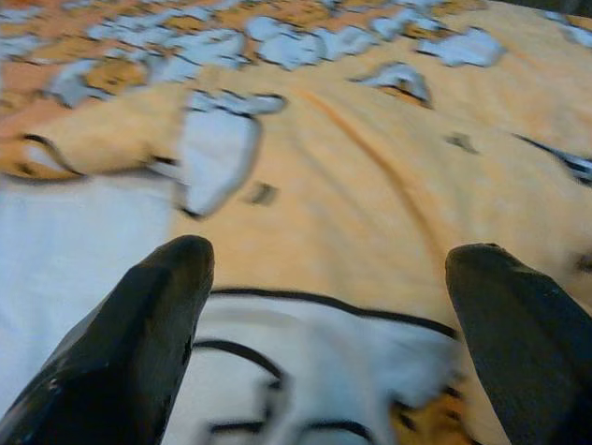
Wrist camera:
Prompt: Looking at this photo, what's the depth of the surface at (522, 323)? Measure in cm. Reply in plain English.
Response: Measured from the camera, the surface at (522, 323) is 6.9 centimetres away.

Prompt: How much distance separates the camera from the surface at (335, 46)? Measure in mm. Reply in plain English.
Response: The depth of the surface at (335, 46) is 497 millimetres.

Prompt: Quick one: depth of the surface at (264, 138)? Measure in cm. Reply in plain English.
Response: In this image, the depth of the surface at (264, 138) is roughly 29.6 centimetres.

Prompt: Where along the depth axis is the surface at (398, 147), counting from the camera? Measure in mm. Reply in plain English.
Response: The surface at (398, 147) has a depth from the camera of 291 millimetres.

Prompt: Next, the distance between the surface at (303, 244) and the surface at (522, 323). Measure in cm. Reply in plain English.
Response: The surface at (303, 244) and the surface at (522, 323) sit about 17.5 centimetres from each other.

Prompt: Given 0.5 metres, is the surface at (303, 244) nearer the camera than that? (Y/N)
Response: Y

